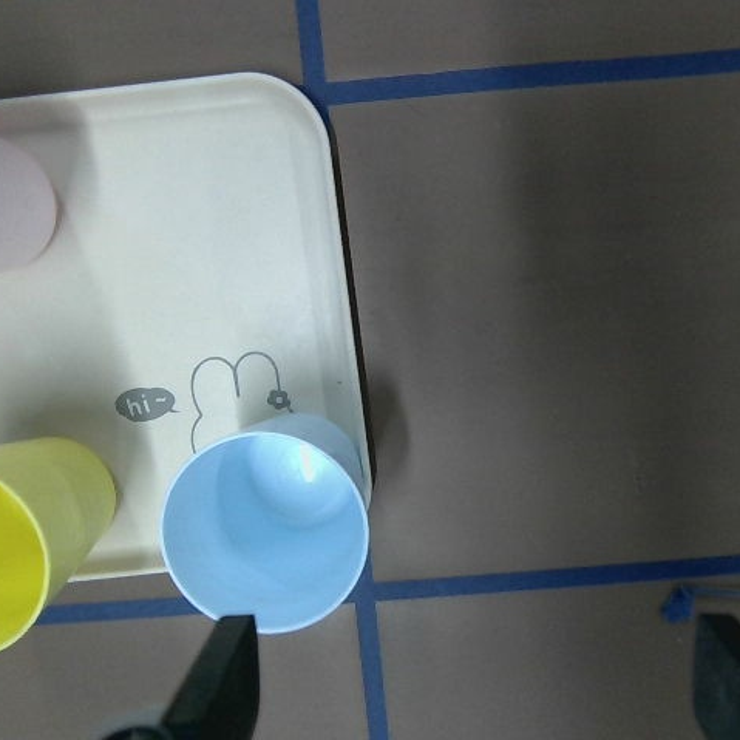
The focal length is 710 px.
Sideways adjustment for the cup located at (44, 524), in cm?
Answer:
Maybe 15.3 cm left.
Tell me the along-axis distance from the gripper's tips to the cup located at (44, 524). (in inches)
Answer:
4.0 in more.
